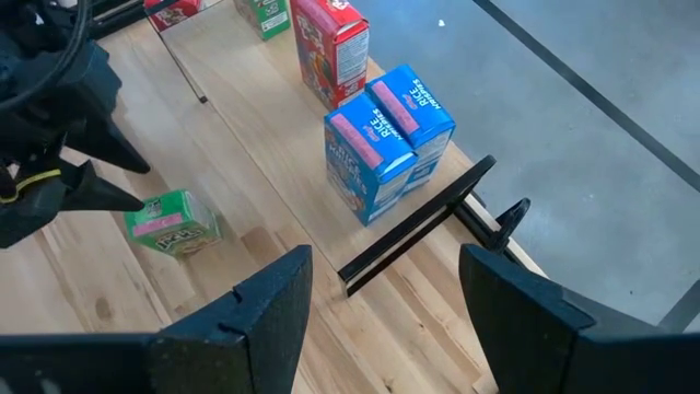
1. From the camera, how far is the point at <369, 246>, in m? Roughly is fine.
0.37
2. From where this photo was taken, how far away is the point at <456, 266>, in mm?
511
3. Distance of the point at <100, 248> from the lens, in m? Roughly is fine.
0.50
